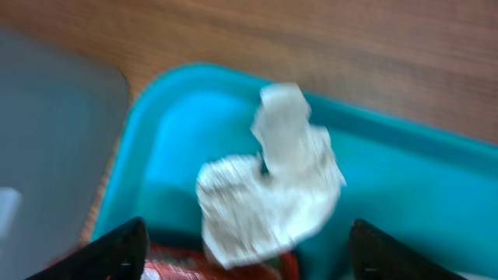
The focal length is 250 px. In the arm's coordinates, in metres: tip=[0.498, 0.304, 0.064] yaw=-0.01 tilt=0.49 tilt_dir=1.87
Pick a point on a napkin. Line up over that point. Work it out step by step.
Napkin: at (268, 187)
Where the gripper would land: (257, 209)
Gap right in the picture: about 0.006 m
Gap up in the picture: about 0.011 m
Picture right, in the arm's axes = (cos(yaw), sin(yaw)) = (cos(-0.01), sin(-0.01)) = (1.000, -0.010)
Picture up, in the arm's axes = (-sin(yaw), cos(yaw)) = (0.010, 1.000)
Move = gap right * picture right + gap up * picture up = 0.006 * (1.000, -0.010) + 0.011 * (0.010, 1.000) = (0.006, 0.011) m
New position = tip + move = (0.498, 0.304) + (0.006, 0.011) = (0.504, 0.315) m
Distance to move = sqrt(0.006^2 + 0.011^2) = 0.013 m
Lined up before the move (within 0.02 m)? 0.013 < 0.02, so yes
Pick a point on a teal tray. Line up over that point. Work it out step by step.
Teal tray: at (180, 132)
Where the gripper would land: (257, 209)
Gap right in the picture: about -0.058 m
Gap up in the picture: about 0.041 m
Picture right, in the arm's axes = (cos(yaw), sin(yaw)) = (cos(-0.01), sin(-0.01)) = (1.000, -0.010)
Picture up, in the arm's axes = (-sin(yaw), cos(yaw)) = (0.010, 1.000)
Move = gap right * picture right + gap up * picture up = -0.058 * (1.000, -0.010) + 0.041 * (0.010, 1.000) = (-0.058, 0.042) m
New position = tip + move = (0.498, 0.304) + (-0.058, 0.042) = (0.440, 0.346) m
Distance to move = sqrt((-0.058)^2 + 0.042^2) = 0.072 m
Lined up before the move (within 0.02 m)? 0.072 >= 0.02, so no
